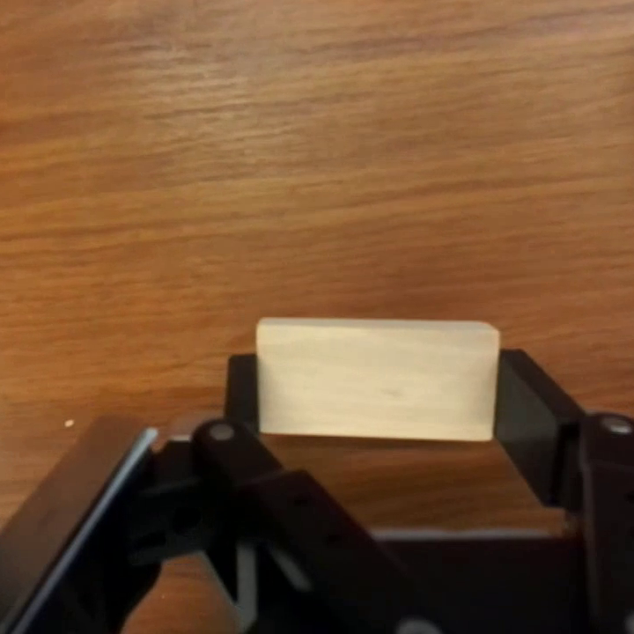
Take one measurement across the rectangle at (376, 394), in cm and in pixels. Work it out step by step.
Physical span ≈ 3.2 cm
Edges: (376, 438), (378, 320)
Span in pixels = √((378 − 376)² + (438 − 320)²) = 118 px
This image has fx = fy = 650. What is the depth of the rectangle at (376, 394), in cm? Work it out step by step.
Depth = focal length × physical span / span in pixels = 650 × 3.2 / 118 = 17.6 cm
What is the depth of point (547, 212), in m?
0.183
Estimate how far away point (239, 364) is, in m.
0.153
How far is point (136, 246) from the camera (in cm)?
20.2
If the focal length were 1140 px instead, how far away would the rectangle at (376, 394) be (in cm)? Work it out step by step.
Depth = focal length × physical span / span in pixels = 1140 × 3.2 / 118 = 30.9 cm
